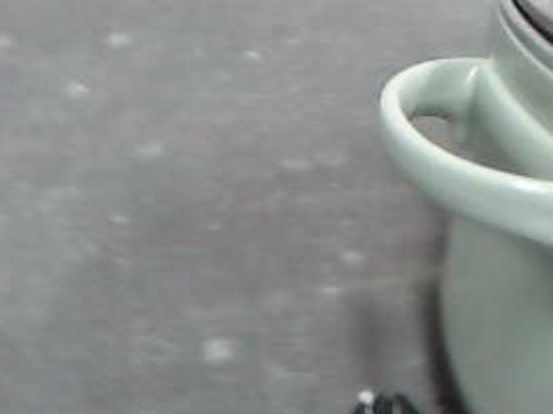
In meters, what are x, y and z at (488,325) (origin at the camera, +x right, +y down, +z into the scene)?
(0.058, 0.032, 0.247)

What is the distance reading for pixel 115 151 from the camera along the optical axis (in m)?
0.45

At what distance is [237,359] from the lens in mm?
321

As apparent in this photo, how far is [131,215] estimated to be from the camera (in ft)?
1.32

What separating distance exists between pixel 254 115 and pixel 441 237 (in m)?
0.14

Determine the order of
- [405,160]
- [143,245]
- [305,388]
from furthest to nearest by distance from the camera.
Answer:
[143,245], [305,388], [405,160]

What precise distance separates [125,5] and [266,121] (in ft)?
0.61

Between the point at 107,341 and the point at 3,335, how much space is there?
36 mm

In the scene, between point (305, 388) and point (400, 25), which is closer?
point (305, 388)

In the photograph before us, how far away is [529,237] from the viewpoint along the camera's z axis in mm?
181

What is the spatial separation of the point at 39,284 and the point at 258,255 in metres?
0.08

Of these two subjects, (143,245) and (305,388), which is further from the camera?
(143,245)

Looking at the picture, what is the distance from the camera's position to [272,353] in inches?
12.70

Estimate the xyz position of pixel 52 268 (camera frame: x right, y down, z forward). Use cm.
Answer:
(-8.6, 2.4, 36.9)

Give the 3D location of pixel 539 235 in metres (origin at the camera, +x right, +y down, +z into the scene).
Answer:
(0.052, 0.006, 0.179)

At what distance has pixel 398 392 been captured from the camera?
30.4cm

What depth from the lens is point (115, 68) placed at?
1.753 ft

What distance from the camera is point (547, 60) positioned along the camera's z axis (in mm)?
203

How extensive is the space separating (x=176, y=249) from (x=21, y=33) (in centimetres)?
25.4

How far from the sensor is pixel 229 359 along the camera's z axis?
0.32 meters

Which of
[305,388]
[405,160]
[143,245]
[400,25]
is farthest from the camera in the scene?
[400,25]

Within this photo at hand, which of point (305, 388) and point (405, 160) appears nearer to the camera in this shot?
point (405, 160)

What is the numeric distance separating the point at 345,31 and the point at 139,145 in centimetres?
18.7
